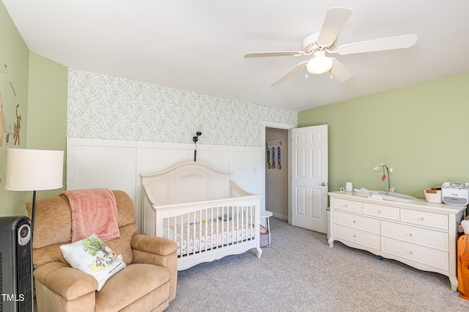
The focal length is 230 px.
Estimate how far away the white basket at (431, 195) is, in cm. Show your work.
Endpoints: (424, 195), (441, 195)
Physical span ≈ 20.7 cm
Span in the image = 441 − 424 = 17 px
Distance from the camera = focal length × physical span ÷ span in the image = 230 × 20.7 ÷ 17 = 280.1 cm
